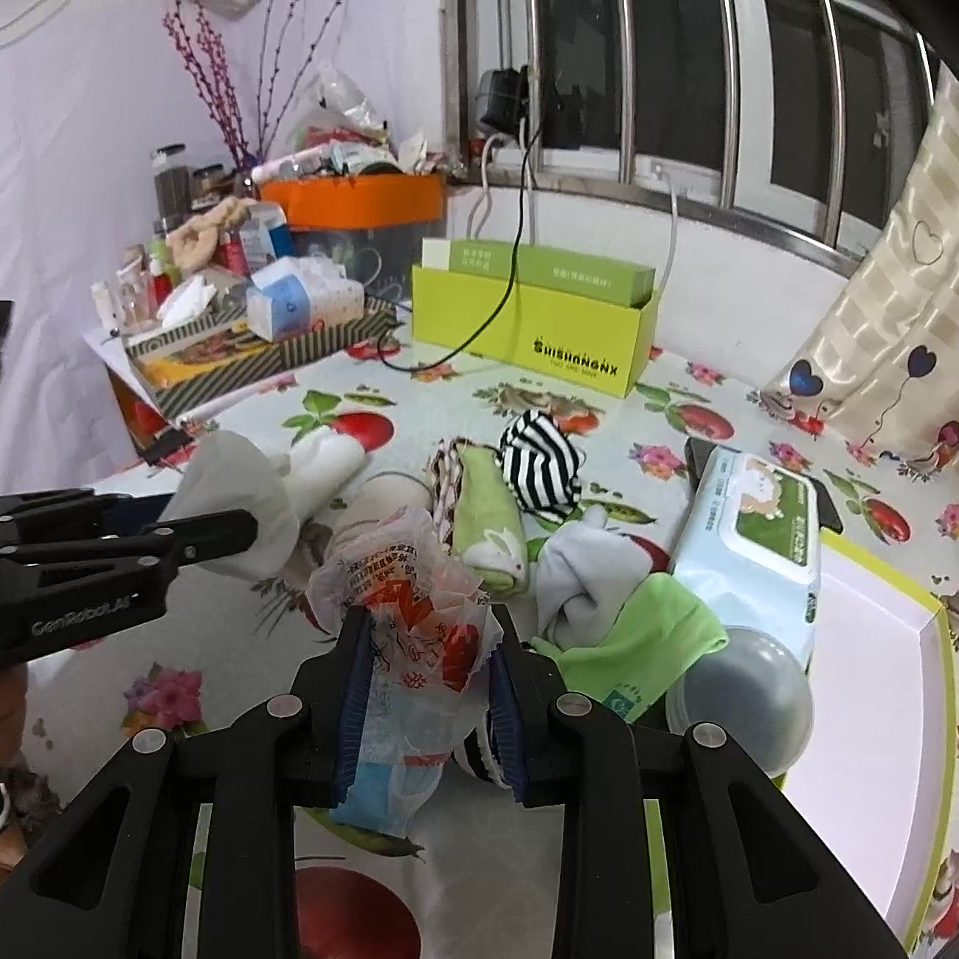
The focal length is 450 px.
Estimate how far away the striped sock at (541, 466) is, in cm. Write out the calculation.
True span ≈ 4.7 cm
Edge pixels: (511, 492), (571, 443)
Apparent span = √((571 − 511)² + (492 − 443)²) = 77 px
Distance from the camera = focal length × true span / apparent span = 450 × 4.7 / 77 = 27.5 cm
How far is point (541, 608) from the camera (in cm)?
20.3
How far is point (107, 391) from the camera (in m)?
0.91
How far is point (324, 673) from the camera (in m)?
0.09
